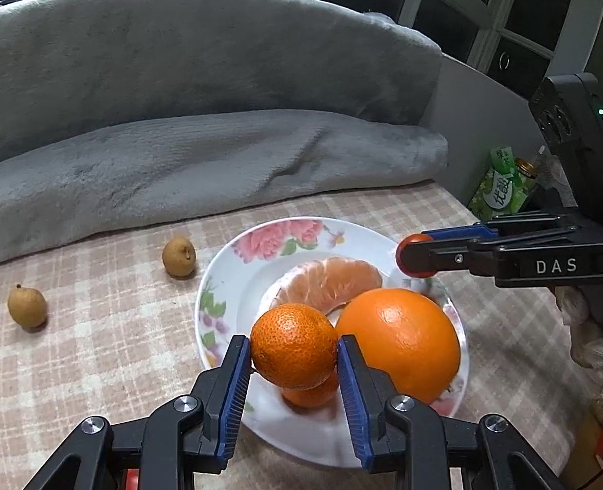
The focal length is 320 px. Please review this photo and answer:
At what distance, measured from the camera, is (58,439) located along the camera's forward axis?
4.32 inches

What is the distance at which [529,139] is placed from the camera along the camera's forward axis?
0.697 m

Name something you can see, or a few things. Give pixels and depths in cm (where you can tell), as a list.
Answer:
- floral white plate (238,275): 19.8 cm
- small tangerine (312,394)
- rolled grey blanket (176,168): 24.7 cm
- red tomato (409,240): 18.9 cm
- red fruit (131,489)
- green carton (501,186): 62.0 cm

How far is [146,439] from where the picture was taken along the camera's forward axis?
58mm

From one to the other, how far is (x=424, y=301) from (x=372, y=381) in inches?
3.26

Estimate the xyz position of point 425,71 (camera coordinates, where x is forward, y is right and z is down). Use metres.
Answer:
(0.350, 0.165, -0.231)

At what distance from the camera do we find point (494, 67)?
143.7 cm

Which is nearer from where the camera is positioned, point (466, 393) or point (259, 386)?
point (259, 386)

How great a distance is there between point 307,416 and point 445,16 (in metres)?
1.773

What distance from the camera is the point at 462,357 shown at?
0.179 m

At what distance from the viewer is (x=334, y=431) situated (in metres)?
0.142

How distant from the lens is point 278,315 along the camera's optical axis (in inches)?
4.61

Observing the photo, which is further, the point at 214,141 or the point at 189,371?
the point at 214,141

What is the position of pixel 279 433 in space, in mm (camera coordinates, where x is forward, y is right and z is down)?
(127, -10, 87)

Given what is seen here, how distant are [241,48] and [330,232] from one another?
0.179 meters

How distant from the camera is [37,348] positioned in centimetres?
14.2

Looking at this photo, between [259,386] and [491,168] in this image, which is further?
[491,168]

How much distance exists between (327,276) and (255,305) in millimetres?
51
